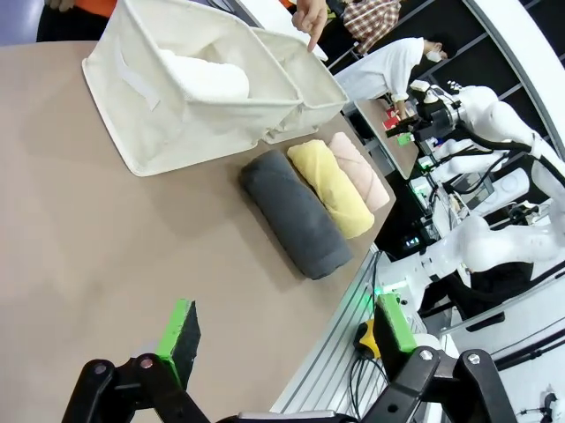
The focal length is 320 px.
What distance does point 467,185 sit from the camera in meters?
2.42

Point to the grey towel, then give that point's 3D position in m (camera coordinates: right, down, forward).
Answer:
[296,212], at (0.021, -0.005, 0.468)

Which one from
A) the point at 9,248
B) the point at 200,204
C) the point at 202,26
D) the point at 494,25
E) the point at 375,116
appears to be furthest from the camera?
the point at 494,25

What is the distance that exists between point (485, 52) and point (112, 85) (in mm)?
4374

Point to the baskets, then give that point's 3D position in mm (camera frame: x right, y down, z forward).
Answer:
(142,106), at (-164, -130, 339)

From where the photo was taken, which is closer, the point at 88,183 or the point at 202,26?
the point at 88,183

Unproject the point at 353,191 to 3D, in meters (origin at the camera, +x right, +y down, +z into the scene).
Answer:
(0.144, -0.050, 0.633)

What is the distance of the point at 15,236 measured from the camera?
0.745ft

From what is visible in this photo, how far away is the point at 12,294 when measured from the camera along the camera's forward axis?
204 millimetres

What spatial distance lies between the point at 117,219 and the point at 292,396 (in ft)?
1.53

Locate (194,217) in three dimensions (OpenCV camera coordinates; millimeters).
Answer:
(-114, 1, 408)

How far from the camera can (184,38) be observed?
0.47 metres

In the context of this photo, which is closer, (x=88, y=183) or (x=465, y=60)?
(x=88, y=183)

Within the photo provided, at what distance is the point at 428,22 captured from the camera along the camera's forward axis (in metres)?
3.38

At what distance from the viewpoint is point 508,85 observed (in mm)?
3076

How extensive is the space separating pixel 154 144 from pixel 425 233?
2202mm

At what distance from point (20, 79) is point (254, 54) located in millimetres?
396

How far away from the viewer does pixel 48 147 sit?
0.946 ft

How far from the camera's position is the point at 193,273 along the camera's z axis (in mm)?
366
